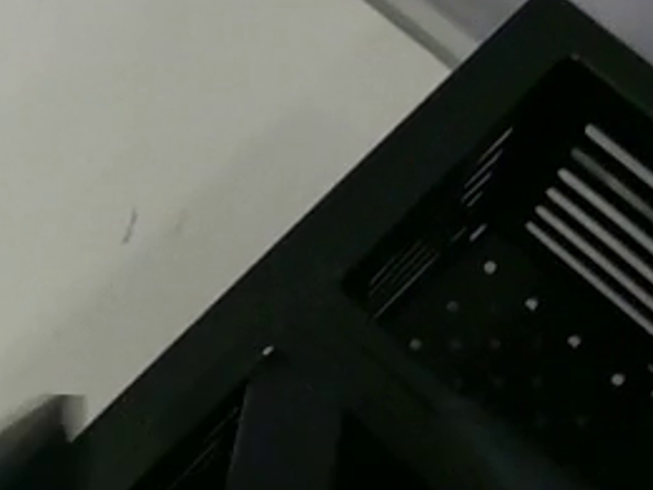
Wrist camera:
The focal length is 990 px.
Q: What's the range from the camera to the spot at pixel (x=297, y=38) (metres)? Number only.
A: 0.37
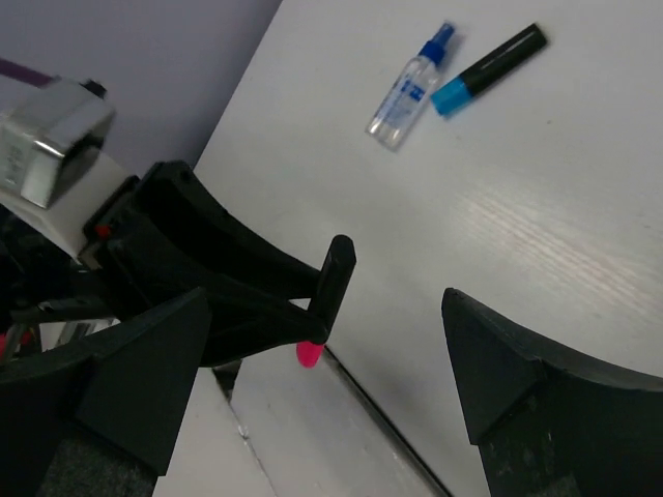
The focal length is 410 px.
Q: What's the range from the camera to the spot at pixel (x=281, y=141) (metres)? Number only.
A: 0.55
